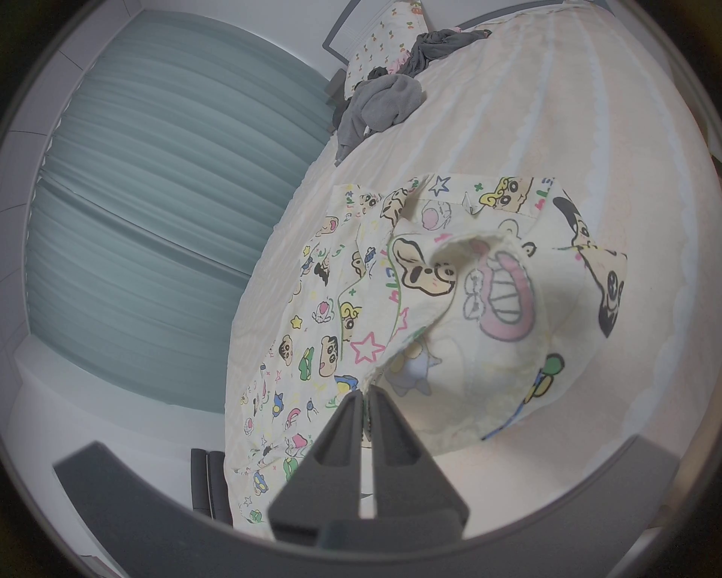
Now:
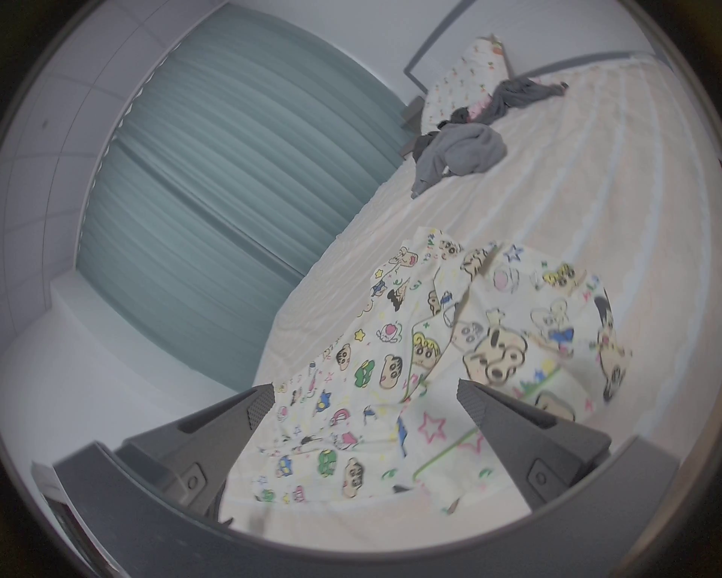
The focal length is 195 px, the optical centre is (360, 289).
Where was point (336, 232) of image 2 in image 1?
[274, 223]
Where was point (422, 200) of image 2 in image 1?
[345, 165]
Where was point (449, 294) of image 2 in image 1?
[372, 249]
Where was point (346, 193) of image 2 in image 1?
[278, 181]
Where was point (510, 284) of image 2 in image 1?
[441, 220]
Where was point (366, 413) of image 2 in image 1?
[308, 409]
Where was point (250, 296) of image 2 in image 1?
[202, 311]
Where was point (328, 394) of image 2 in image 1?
[280, 395]
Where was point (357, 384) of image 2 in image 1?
[302, 377]
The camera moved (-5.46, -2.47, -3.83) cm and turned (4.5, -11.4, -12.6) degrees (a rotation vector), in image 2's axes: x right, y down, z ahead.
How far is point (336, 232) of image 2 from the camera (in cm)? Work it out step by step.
Match in image 1: (274, 223)
Lens distortion: small
Without the rotation = (274, 223) rotated by (-4.5, 11.4, 12.6) degrees = (332, 231)
Parallax in x = 332 - 336 = -4 px, too small to triangulate
Depth by eye ≈ 151.3 cm
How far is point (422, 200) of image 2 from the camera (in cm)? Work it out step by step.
Match in image 1: (345, 165)
Lens distortion: too large to triangulate
Depth by eye ≈ 51.2 cm
